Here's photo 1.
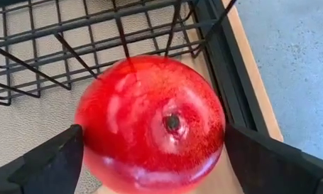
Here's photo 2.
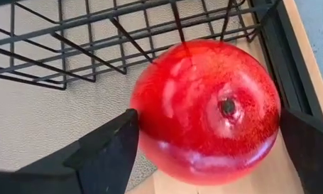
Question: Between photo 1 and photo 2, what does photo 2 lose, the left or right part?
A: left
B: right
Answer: B

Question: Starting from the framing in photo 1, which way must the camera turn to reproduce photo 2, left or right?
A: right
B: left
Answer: B

